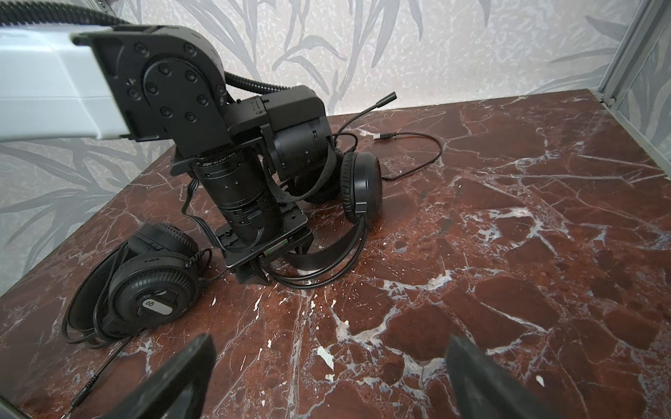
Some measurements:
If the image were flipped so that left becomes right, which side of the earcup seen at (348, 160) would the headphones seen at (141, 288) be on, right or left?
Right.
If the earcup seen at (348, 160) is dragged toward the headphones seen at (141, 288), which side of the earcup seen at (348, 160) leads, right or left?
Left.
